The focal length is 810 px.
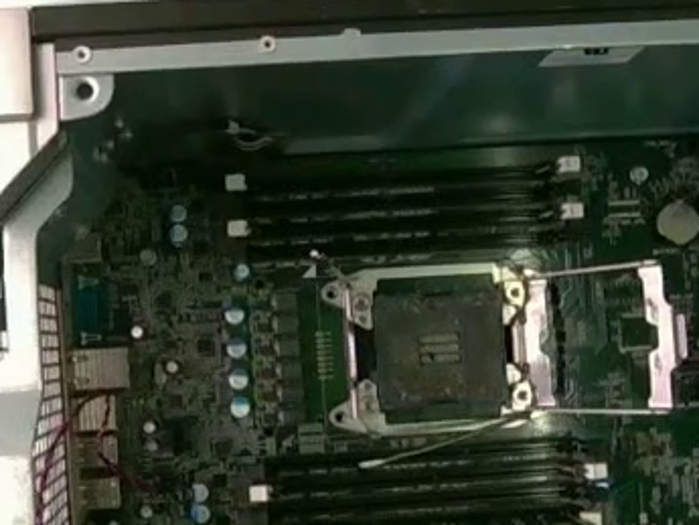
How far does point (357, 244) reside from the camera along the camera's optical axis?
36.9 centimetres

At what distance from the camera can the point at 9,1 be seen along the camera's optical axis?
0.38 metres

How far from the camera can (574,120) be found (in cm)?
35.5

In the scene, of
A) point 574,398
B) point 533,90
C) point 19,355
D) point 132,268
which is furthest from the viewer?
point 574,398

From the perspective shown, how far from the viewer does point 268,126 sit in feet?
1.07

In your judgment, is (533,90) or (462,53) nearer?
(462,53)

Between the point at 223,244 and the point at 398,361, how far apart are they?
9.4 cm

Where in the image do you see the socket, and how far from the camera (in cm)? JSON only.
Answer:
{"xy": [434, 347], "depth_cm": 36.9}

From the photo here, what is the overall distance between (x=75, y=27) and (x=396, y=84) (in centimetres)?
10.3

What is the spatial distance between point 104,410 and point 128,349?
0.088 feet

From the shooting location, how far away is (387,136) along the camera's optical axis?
1.195ft

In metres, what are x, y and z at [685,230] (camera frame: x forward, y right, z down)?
(0.389, 0.151, -0.014)

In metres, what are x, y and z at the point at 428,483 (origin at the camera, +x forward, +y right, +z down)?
(0.361, 0.035, 0.099)

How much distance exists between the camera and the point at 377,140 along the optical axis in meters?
0.37

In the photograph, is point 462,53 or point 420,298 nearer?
point 462,53

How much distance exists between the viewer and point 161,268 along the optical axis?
0.35 meters

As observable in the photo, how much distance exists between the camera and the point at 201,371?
35.3cm

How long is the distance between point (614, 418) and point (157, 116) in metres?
0.25
